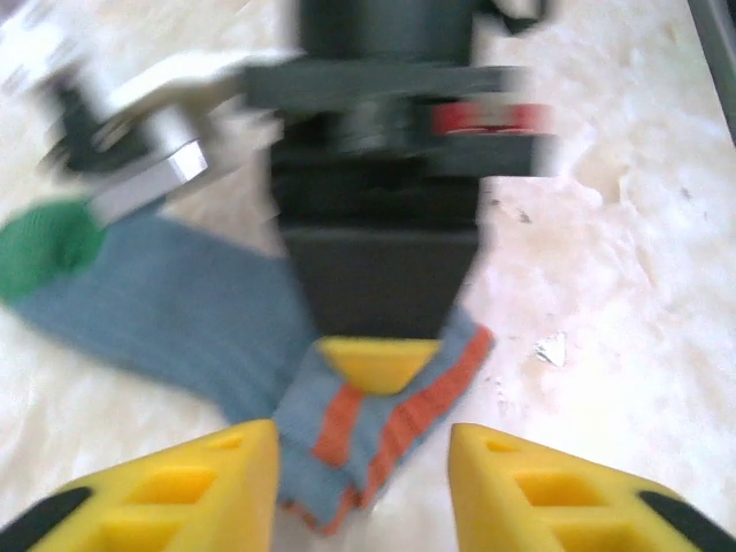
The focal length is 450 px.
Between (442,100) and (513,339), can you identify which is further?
(513,339)

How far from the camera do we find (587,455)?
16.9 cm

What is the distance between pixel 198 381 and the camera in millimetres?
180

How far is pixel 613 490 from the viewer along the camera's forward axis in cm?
6.4

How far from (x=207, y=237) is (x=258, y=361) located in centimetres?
6.9

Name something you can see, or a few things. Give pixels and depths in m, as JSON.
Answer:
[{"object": "pale marbled table", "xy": [621, 288], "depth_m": 0.205}, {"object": "orange-striped cuff", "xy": [380, 426], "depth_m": 0.148}]

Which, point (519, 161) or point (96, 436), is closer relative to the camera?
point (519, 161)

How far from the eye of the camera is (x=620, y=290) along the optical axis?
0.20 metres

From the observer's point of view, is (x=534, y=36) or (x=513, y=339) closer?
(x=513, y=339)

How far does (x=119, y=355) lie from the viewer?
0.18m

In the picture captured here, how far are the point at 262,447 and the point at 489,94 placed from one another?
0.272 ft

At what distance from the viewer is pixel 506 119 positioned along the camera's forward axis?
95mm

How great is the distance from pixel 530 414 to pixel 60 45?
7.71 inches

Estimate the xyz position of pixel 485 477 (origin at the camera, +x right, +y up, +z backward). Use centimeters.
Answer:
(1.9, -3.0, -6.9)

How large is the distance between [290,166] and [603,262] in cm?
16.3

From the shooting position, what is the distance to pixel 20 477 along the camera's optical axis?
0.17 m

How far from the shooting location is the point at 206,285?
20.2 centimetres

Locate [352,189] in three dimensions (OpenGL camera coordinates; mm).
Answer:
(-2, 24, -122)
